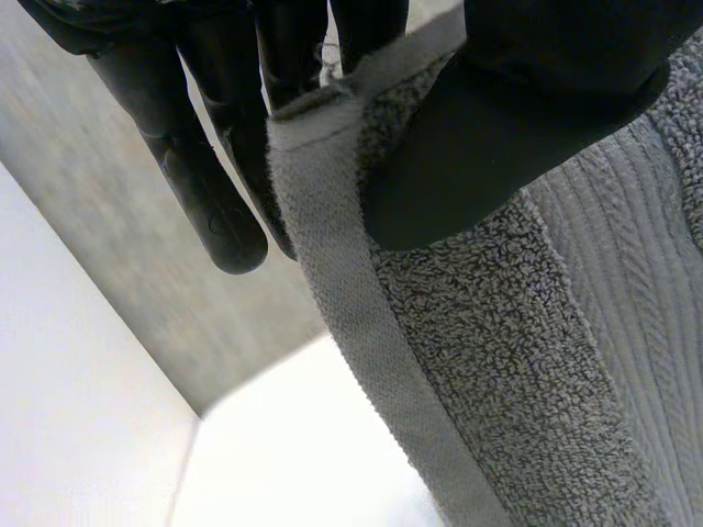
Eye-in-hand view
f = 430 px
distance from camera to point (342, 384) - 56.3 cm
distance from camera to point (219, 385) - 73.1 cm
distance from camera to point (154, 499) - 50.2 cm
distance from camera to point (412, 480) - 36.2 cm
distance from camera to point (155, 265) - 67.6 cm
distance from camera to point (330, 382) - 58.3 cm
